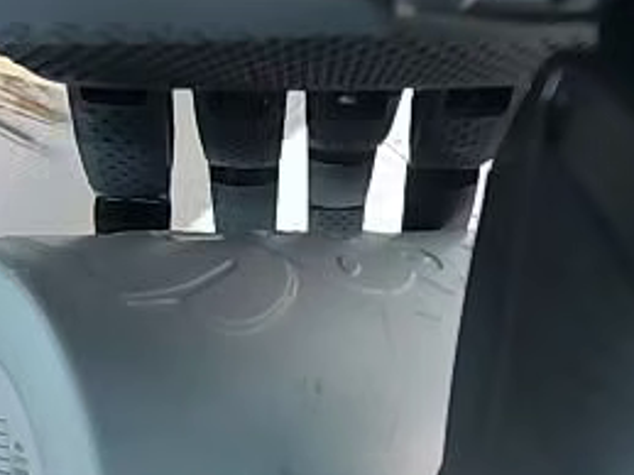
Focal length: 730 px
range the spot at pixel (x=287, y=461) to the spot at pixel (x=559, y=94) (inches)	1.8
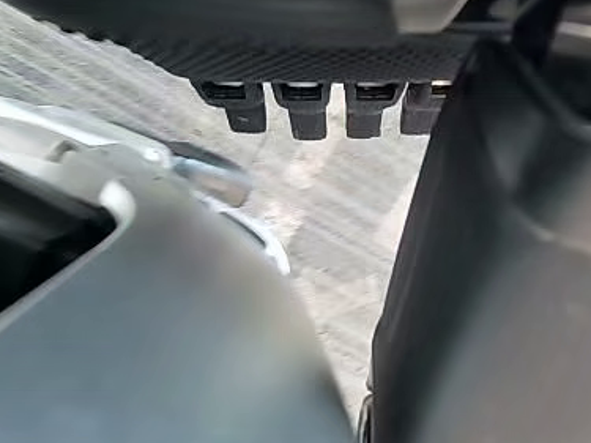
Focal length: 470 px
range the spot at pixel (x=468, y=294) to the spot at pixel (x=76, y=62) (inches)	22.9
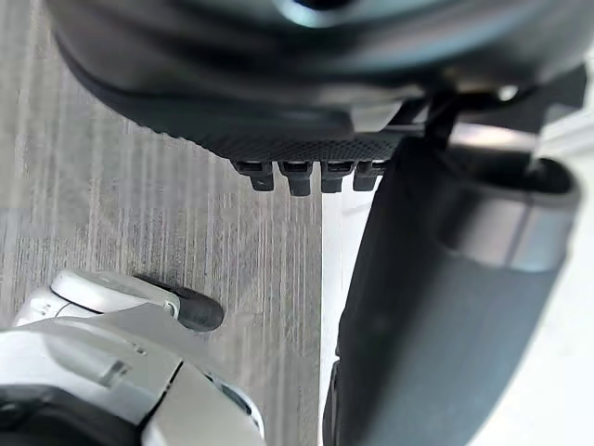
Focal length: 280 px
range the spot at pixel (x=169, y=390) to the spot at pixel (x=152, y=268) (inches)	19.7
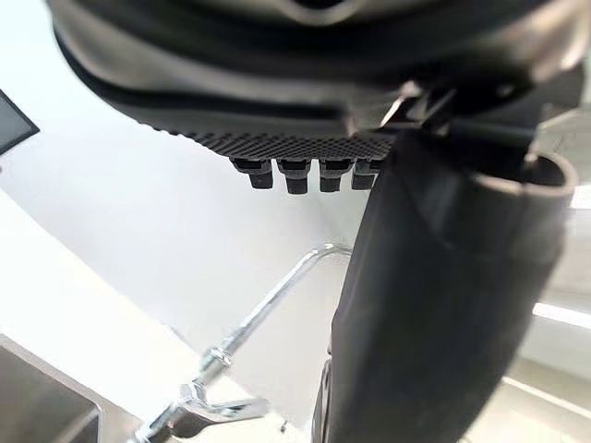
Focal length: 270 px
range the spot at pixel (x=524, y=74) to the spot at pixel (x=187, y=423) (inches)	14.8
